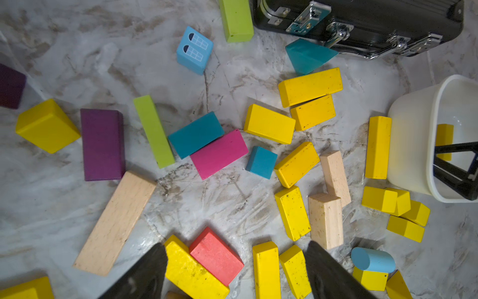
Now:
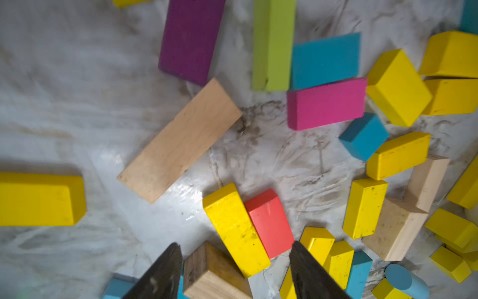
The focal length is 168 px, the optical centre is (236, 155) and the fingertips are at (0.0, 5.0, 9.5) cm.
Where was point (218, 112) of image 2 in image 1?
[137, 191]
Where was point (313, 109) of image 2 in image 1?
[207, 162]
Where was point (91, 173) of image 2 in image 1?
[54, 270]
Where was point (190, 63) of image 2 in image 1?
[106, 169]
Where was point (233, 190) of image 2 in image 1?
[171, 240]
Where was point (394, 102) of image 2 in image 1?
[268, 134]
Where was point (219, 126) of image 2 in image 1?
[141, 199]
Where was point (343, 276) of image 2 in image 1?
[305, 277]
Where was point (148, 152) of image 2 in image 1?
[92, 238]
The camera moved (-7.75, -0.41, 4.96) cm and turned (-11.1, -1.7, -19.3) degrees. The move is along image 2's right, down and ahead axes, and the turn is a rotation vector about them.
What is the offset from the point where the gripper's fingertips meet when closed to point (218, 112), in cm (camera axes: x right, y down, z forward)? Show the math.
In image 1: (137, 191)
Lens distortion: small
Corrected for the turn = (137, 191) rotated by (11.1, 1.7, 19.3) degrees = (143, 125)
Parallax in x = 143 - 218 = -75 px
Pixels from centre = 143 - 236 = -93 px
Depth = (focal length * move right - pixels from centre * move ahead) / parallax = (168 * (-7.75) - (-93) * 4.96) / (-75) = (-1302 - (-461.28)) / (-75) = -840.72 / (-75) = 11.2 cm
Right of the camera ~ -1.2 cm
Down from the camera ~ -2.7 cm
From the fingertips = (right, down, depth) - fingertips = (-1.2, -2.7, 11.2) - (0.0, 5.0, 9.5) = (-1.2, -7.7, 1.7) cm
Between the fingers? no
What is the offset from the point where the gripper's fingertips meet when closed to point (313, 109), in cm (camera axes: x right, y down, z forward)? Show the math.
In image 1: (207, 162)
Lens distortion: small
Corrected for the turn = (207, 162) rotated by (11.1, 1.7, 19.3) degrees = (216, 121)
Parallax in x = 216 - 313 = -97 px
Pixels from centre = 216 - 236 = -20 px
Depth = (focal length * move right - pixels from centre * move ahead) / parallax = (168 * (-7.75) - (-20) * 4.96) / (-97) = (-1302 - (-99.2)) / (-97) = -1202.8 / (-97) = 12.4 cm
Right of the camera ~ 5.7 cm
Down from the camera ~ -3.2 cm
From the fingertips = (right, down, depth) - fingertips = (5.7, -3.2, 12.4) - (0.0, 5.0, 9.5) = (5.7, -8.2, 2.9) cm
Between the fingers? no
